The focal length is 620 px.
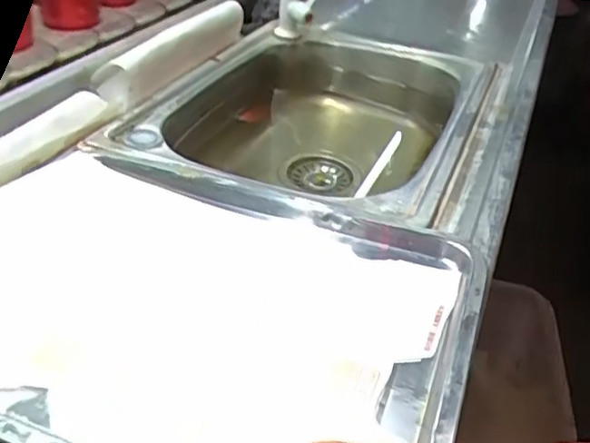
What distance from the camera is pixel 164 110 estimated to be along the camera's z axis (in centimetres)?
72.1

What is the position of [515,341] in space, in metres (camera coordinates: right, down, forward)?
(0.412, 0.225, 1.164)

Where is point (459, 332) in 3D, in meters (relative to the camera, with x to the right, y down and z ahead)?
(0.106, 0.072, 0.401)

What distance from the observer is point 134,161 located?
579 millimetres

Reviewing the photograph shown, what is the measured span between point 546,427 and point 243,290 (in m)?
0.743

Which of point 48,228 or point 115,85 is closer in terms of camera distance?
point 48,228

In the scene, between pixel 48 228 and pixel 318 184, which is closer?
pixel 48 228

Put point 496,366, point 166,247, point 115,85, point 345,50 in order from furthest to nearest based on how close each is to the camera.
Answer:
point 496,366
point 345,50
point 115,85
point 166,247

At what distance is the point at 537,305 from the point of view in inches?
46.40

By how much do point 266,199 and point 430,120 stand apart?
0.457 m

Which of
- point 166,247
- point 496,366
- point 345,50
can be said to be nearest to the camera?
point 166,247

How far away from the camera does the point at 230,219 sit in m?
0.534

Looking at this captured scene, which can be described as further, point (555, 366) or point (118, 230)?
point (555, 366)

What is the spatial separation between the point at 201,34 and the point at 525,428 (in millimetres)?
820

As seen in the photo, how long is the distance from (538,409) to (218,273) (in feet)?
2.441

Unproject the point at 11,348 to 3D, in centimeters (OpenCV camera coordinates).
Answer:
(-27.5, 12.3, 60.5)

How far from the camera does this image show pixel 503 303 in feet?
3.834

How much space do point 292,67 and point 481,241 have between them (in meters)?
0.579

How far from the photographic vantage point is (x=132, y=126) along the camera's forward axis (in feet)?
2.209

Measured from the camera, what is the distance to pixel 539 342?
117.6cm

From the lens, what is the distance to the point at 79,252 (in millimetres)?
600

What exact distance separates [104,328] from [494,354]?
729 millimetres

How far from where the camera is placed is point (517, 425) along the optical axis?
105.5 cm
